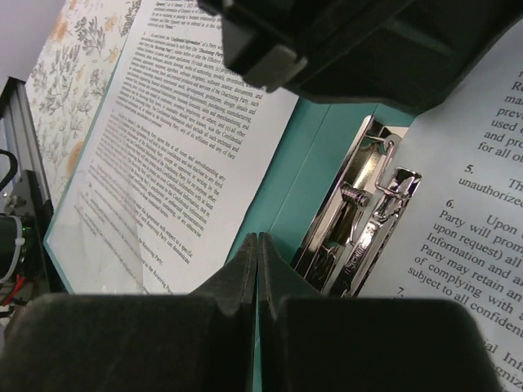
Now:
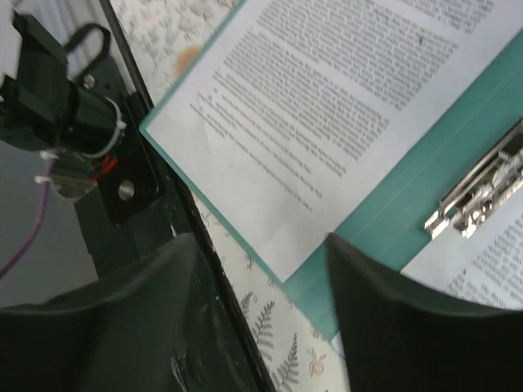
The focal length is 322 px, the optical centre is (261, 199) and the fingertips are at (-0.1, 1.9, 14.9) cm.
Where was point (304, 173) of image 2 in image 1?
[157, 267]
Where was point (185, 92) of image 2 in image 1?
[71, 194]
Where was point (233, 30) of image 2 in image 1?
[102, 117]
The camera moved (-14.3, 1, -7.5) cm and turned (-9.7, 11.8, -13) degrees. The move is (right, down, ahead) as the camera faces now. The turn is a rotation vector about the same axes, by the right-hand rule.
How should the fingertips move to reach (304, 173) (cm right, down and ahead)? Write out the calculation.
Same point in image 1: (157, 267)
Lens distortion: small
With the camera's turn undone = (157, 267) rotated by (9.7, -11.8, 13) degrees = (72, 181)
Disparity in x = 72 - 304 = -232 px
Pixels from centre = 72 - 261 = -189 px
Depth = (focal length * move right - pixels from centre * move ahead) / disparity = (322 * (-14.3) - (-189) * (-7.5)) / (-232) = (-4604.6 - 1417.5) / (-232) = -6022.1 / (-232) = 26.0 cm
Right of the camera = (x - centre x) * depth / focal length = (304 - 261) * 26.0 / 322 = 3.5 cm
Down from the camera = (y - centre y) * depth / focal length = (173 - 199) * 26.0 / 322 = -2.1 cm
Offset = (right, down, depth) - fingertips = (3.5, -2.1, 26.0) - (-0.1, 1.9, 14.9) = (3.6, -4.0, 11.1) cm
Would the fingertips close on that exact spot? no
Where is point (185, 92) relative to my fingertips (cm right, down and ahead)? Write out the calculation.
Same point in image 1: (71, 194)
Lens distortion: small
With the camera's turn undone = (71, 194) rotated by (9.7, -11.8, 13) degrees = (-26, 73)
Disparity in x = -26 - 185 = -211 px
Pixels from centre = -26 - 261 = -287 px
Depth = (focal length * move right - pixels from centre * move ahead) / disparity = (322 * (-14.3) - (-287) * (-7.5)) / (-211) = (-4604.6 - 2152.5) / (-211) = -6757.1 / (-211) = 32.0 cm
Right of the camera ≈ -7.7 cm
Down from the camera ≈ -10.7 cm
Offset = (right, down, depth) - fingertips = (-7.7, -10.7, 32.0) - (-0.1, 1.9, 14.9) = (-7.6, -12.6, 17.1) cm
Would the fingertips close on that exact spot? no
